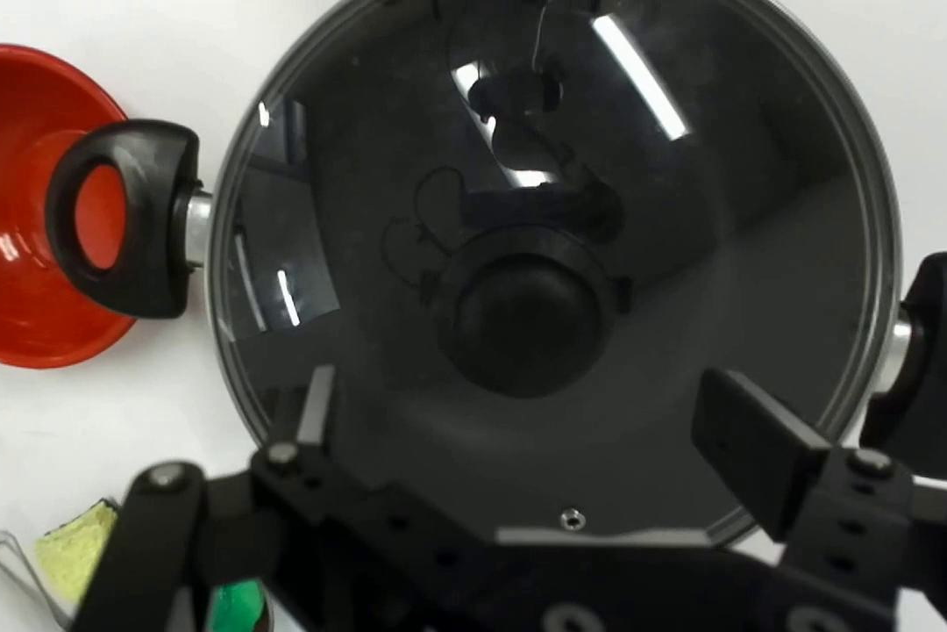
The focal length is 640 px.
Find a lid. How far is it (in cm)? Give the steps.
Position in the image: (557, 198)
Endpoints: (211, 254), (895, 275)
Span in the image = sqrt((895 - 211)^2 + (275 - 254)^2) = 684 px
Actual span: about 24.6 cm
Distance from the camera = focal length * actual span / span in the image = 640 * 24.6 / 684 = 23.0 cm
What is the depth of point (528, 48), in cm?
22.2
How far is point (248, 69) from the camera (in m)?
0.345
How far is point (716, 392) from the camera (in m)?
0.151
